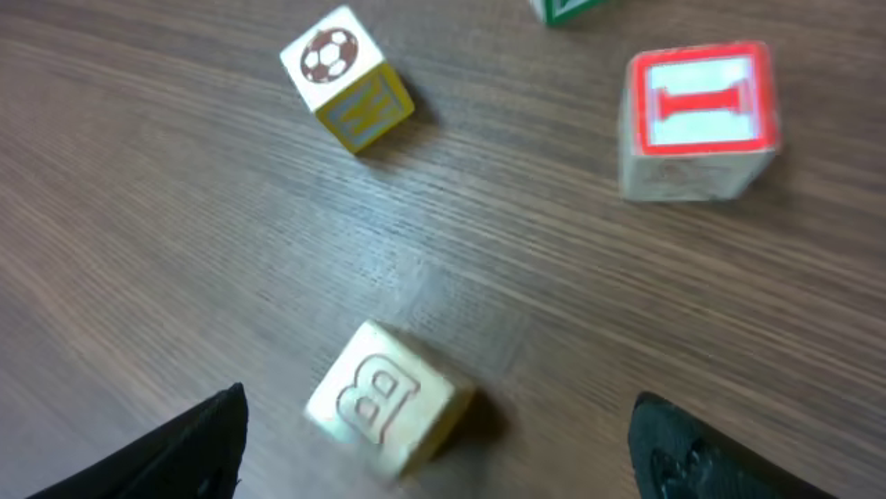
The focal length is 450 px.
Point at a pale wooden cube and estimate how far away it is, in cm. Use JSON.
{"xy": [385, 404], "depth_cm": 11.7}
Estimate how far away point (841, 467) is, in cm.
11.4
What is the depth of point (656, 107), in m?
0.12
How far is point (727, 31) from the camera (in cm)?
15.7
